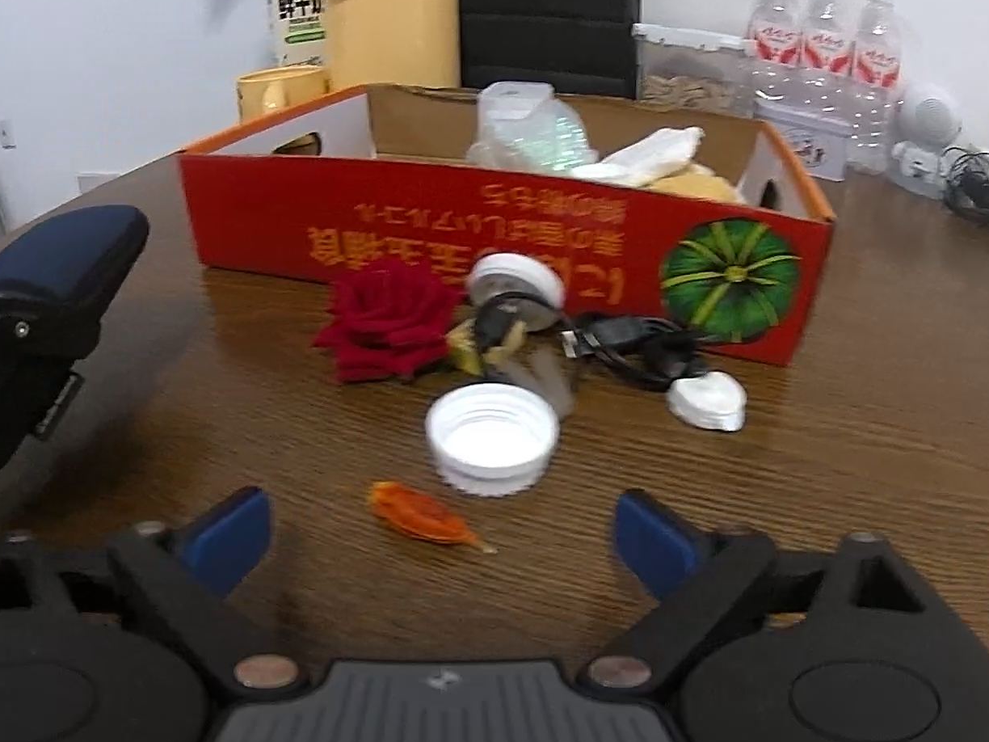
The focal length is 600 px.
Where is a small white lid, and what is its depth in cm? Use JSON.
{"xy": [491, 435], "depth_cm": 19.2}
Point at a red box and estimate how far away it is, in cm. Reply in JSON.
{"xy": [343, 179], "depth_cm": 27.2}
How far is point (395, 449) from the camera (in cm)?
21.0
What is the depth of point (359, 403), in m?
0.232
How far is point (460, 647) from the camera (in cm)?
14.6
